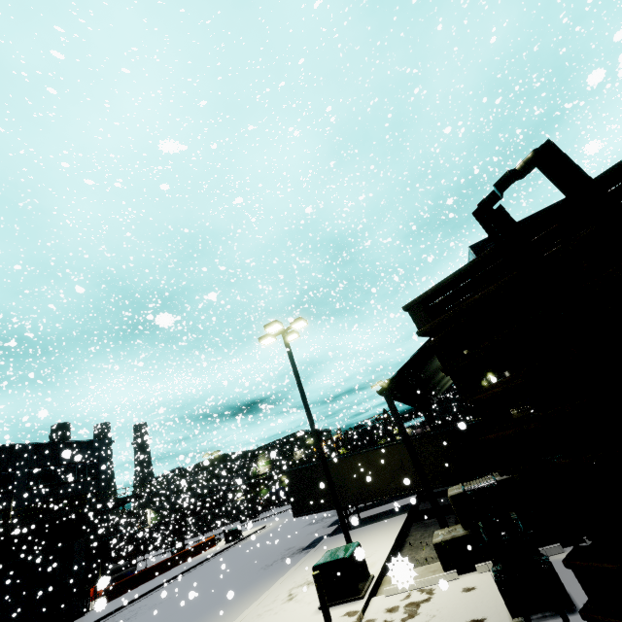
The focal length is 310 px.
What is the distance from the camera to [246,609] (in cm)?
1157

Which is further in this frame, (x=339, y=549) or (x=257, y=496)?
(x=257, y=496)

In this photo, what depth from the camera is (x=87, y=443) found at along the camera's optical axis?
118 ft

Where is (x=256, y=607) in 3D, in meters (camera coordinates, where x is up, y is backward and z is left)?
(-10.99, -11.51, 2.03)

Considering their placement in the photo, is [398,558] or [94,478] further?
[94,478]

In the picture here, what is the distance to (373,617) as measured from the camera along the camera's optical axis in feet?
26.7

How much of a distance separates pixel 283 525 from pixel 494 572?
110 feet

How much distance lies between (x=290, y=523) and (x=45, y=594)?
804 inches

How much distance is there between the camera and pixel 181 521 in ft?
234

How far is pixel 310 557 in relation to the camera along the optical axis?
1567cm

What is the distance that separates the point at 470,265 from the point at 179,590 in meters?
28.5

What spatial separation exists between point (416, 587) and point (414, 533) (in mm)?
7642

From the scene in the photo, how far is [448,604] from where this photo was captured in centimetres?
746

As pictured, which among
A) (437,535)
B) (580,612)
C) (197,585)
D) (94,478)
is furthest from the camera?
(94,478)

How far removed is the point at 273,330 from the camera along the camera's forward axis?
14.4 meters

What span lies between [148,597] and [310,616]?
21064 millimetres

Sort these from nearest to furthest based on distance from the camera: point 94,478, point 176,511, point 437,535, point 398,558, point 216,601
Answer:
point 398,558 < point 437,535 < point 216,601 < point 94,478 < point 176,511

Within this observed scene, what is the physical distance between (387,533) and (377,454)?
4477 millimetres

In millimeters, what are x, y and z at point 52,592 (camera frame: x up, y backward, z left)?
(-19917, -22016, 18266)

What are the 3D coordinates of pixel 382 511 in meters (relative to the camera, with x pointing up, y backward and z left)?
(-13.09, -20.28, -4.66)

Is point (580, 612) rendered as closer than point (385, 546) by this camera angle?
Yes

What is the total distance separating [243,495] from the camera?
72375mm

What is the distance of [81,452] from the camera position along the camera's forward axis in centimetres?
3500
